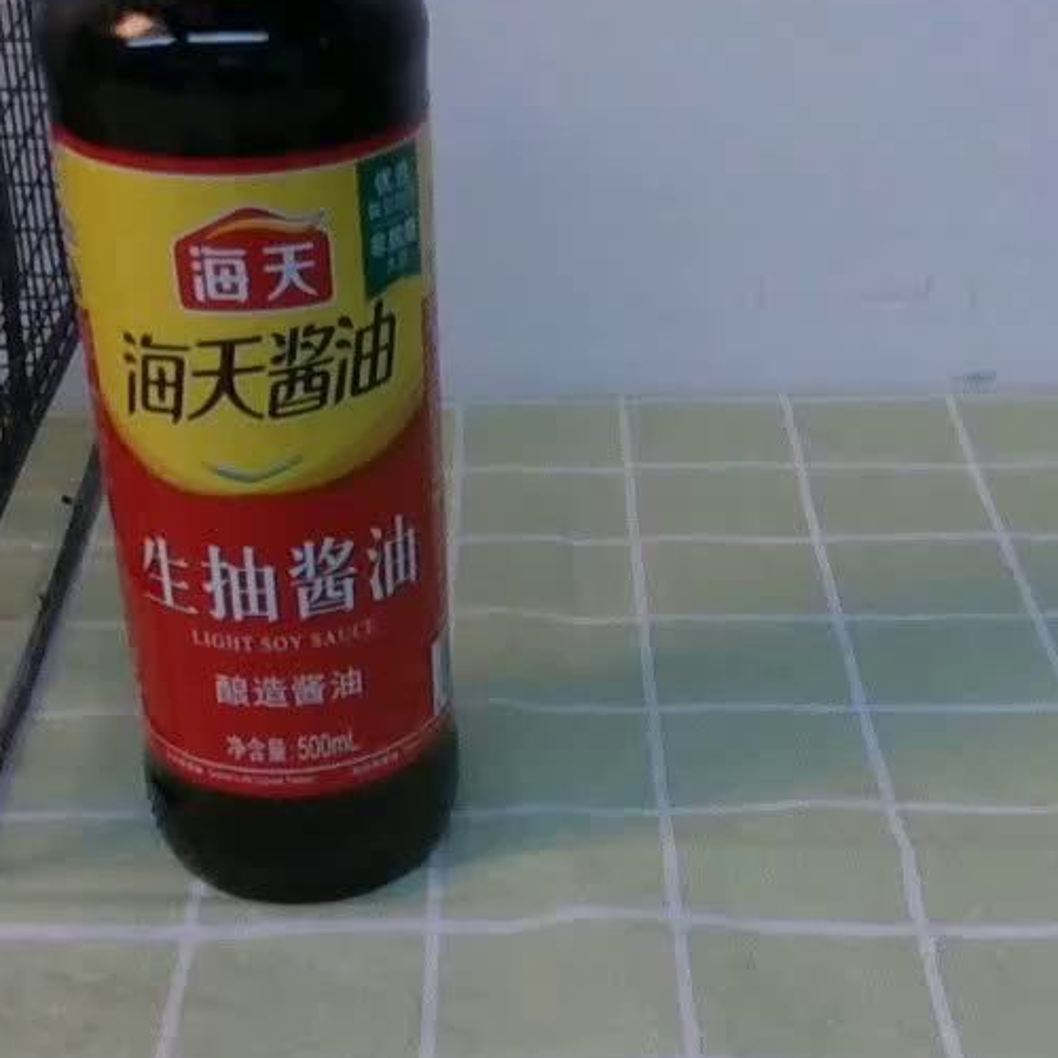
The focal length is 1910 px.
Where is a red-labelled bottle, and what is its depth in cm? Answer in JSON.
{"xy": [233, 73], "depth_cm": 28.9}
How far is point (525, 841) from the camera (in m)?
0.409
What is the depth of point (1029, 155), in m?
0.540
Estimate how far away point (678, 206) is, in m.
0.547
